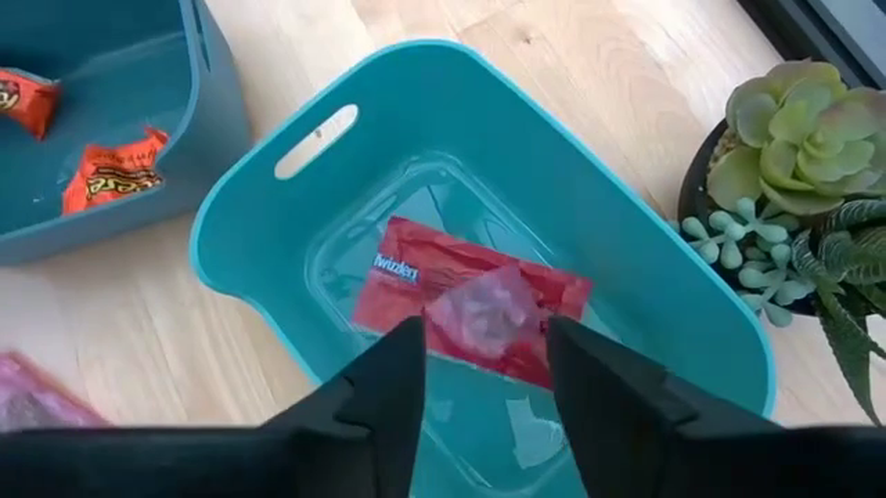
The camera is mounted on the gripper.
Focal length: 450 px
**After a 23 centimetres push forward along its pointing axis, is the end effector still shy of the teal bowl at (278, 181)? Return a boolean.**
false

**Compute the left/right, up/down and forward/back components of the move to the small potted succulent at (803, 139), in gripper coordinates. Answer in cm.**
right: 12.8 centimetres, up: 3.7 centimetres, forward: 8.1 centimetres

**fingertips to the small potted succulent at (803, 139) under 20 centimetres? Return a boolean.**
true

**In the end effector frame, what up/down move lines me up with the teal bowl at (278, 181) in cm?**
up: 1.5 centimetres

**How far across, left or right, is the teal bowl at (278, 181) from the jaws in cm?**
left: 8.5 centimetres

